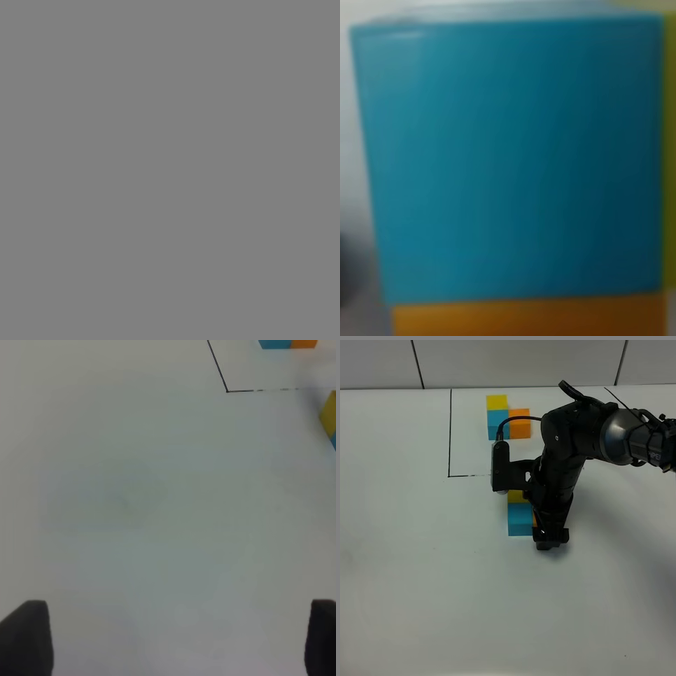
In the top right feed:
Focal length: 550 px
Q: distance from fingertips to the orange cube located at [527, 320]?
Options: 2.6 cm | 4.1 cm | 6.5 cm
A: 4.1 cm
